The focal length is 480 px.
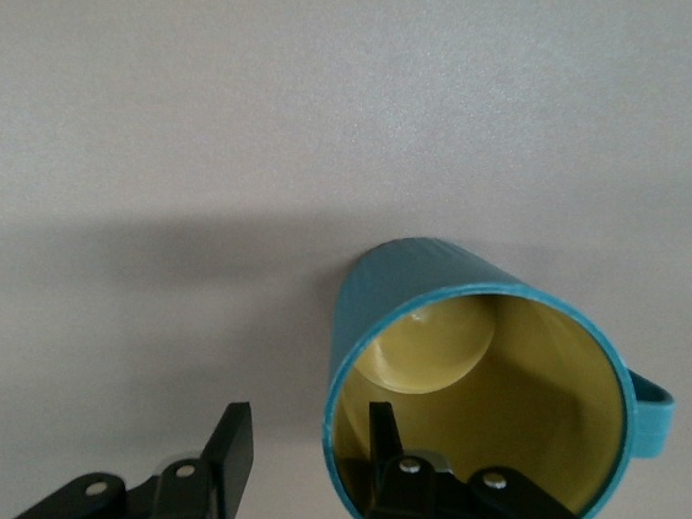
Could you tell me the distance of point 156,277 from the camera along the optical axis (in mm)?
210

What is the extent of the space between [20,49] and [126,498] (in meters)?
0.184

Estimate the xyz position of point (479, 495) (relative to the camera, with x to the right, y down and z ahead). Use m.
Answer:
(0.029, 0.052, 0.105)

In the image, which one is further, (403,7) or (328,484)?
(328,484)

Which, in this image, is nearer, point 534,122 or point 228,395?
point 534,122

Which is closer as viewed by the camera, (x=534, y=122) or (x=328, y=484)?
(x=534, y=122)

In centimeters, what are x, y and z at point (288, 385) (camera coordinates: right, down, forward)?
(-2.7, 5.9, 22.1)

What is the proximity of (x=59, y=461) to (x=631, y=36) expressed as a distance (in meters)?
0.320

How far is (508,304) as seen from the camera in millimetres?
196

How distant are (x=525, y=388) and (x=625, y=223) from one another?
0.301ft

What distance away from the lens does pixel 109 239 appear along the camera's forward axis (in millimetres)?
207

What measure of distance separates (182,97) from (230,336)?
4.17 inches

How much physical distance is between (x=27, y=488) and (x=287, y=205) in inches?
7.46

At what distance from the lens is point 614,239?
8.27 inches

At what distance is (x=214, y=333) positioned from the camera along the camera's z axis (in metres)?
0.215

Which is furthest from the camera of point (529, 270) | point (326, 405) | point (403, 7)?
point (529, 270)

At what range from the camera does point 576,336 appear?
0.142 m

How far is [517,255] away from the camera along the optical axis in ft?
0.691

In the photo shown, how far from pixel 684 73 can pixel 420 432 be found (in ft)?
0.605

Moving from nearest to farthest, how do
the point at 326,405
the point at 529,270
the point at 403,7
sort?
the point at 326,405 → the point at 403,7 → the point at 529,270

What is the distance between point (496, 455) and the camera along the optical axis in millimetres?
161

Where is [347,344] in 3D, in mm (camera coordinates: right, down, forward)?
(0, 22, 125)

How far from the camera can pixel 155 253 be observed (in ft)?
0.683
